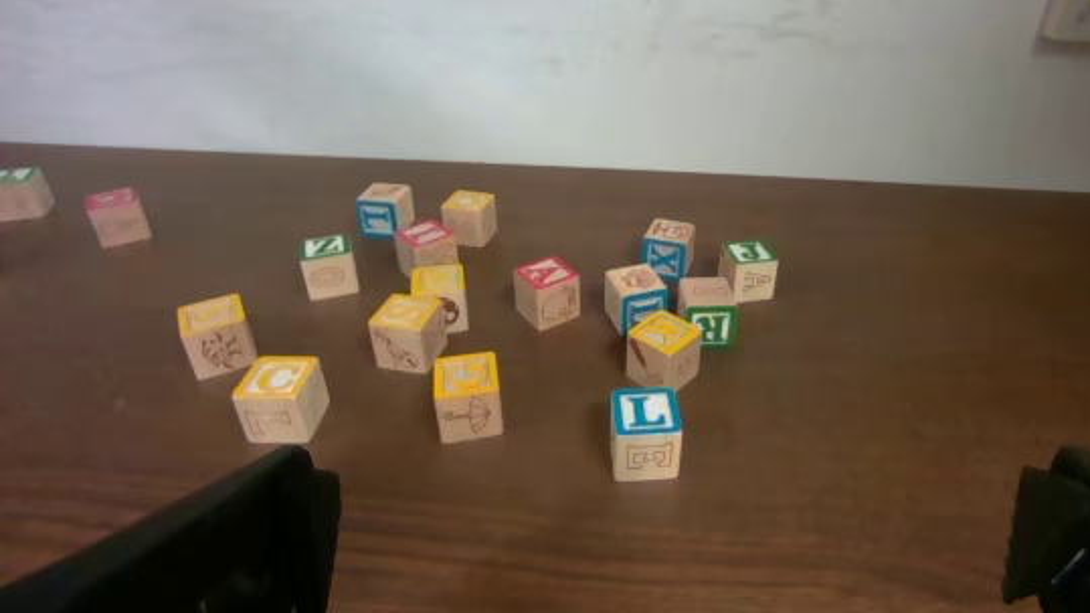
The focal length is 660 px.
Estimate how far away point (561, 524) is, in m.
0.288
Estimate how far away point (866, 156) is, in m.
0.629
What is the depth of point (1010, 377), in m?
0.389
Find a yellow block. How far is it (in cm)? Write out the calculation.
Location: (466, 377)
Endpoints: (433, 379), (496, 372)
Span in the image = √((496 − 433)² + (379 − 372)²) = 63 px
Physical span ≈ 3.0 cm
Depth = focal length × physical span ÷ span in the image = 660 × 3.0 ÷ 63 = 31.4 cm
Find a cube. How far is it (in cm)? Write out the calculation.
Location: (644, 409)
Endpoints: (647, 389), (647, 478)
Span in the image = 478 − 389 = 89 px
Physical span ≈ 4.1 cm
Depth = focal length × physical span ÷ span in the image = 660 × 4.1 ÷ 89 = 30.4 cm
